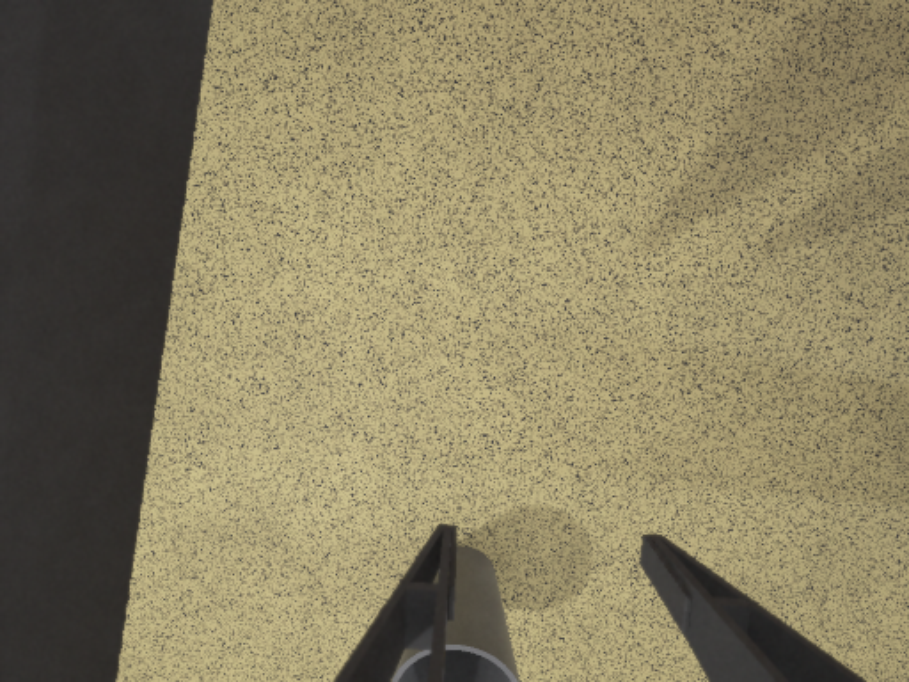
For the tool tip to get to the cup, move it 20 mm to the left, 115 mm down and 99 mm forward.
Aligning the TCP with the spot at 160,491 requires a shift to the left.
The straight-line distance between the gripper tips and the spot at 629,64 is 287 mm.
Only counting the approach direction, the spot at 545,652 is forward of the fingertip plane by 185 mm.
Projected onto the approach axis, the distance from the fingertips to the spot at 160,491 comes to 192 mm.
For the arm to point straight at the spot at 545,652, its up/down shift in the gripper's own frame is 210 mm down.
